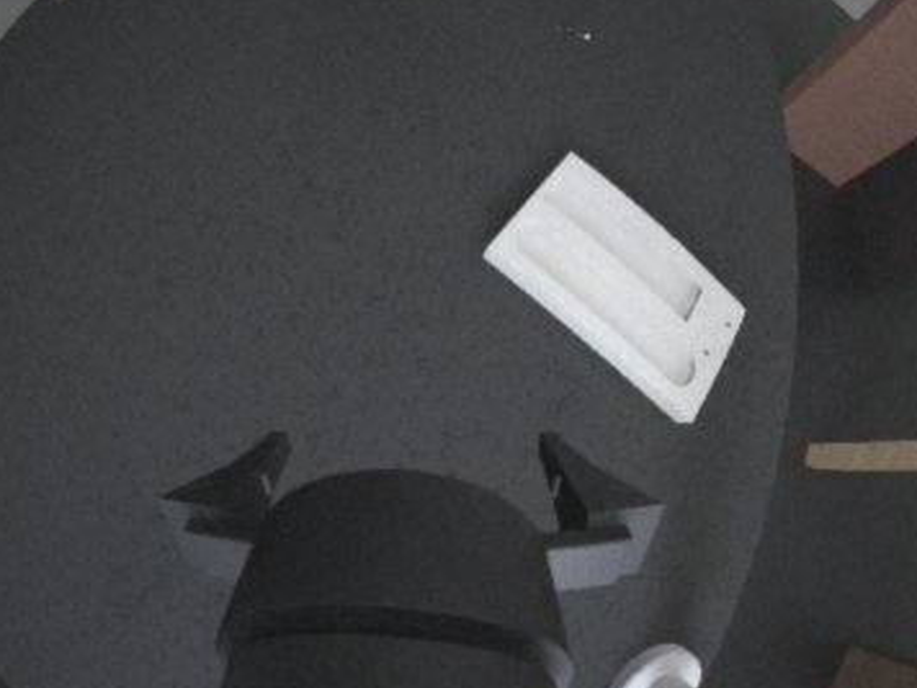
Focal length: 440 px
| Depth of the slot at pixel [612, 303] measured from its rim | 0.8 cm |
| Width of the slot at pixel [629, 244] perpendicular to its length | 4.0 cm |
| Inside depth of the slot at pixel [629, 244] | 1.0 cm |
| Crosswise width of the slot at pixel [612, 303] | 3.4 cm |
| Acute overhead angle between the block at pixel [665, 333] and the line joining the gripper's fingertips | 39 degrees |
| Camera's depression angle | 77 degrees |
